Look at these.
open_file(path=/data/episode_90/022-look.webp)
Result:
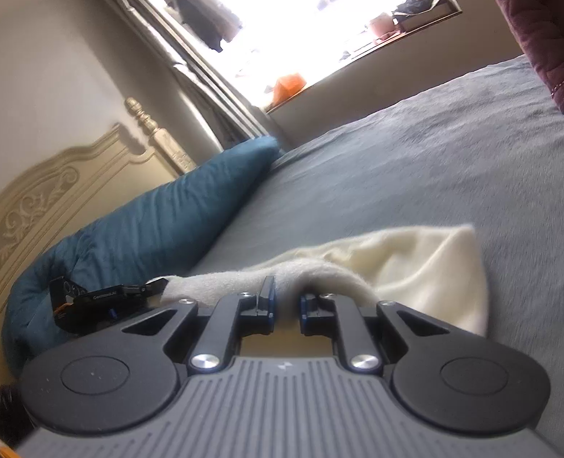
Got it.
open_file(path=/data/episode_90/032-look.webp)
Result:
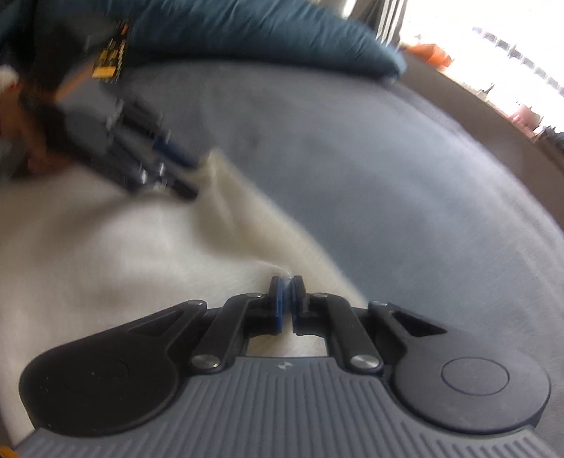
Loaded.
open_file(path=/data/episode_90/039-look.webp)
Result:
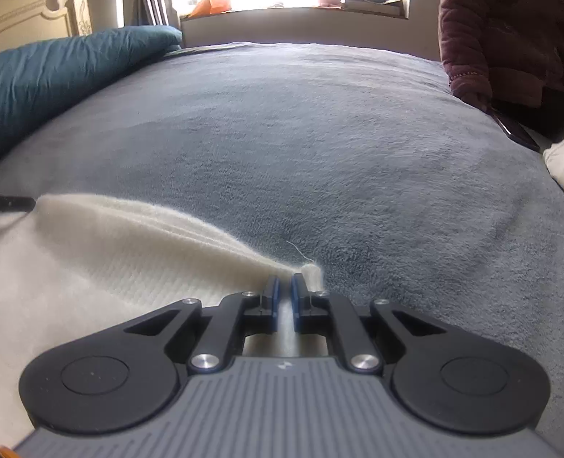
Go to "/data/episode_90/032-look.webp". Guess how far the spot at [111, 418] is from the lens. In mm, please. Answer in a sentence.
As far as I can tell, the spot at [111, 418] is 35 mm from the camera.
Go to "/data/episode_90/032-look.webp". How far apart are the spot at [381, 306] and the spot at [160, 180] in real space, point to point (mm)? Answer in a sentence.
The distance of the spot at [381, 306] from the spot at [160, 180] is about 226 mm.
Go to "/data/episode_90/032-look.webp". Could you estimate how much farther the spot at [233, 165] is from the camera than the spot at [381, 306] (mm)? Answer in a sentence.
Taking the spot at [381, 306] as the reference, the spot at [233, 165] is farther away by 253 mm.
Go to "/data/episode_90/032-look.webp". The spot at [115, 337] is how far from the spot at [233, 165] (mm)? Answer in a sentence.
Going straight from the spot at [233, 165] to the spot at [115, 337] covers 303 mm.
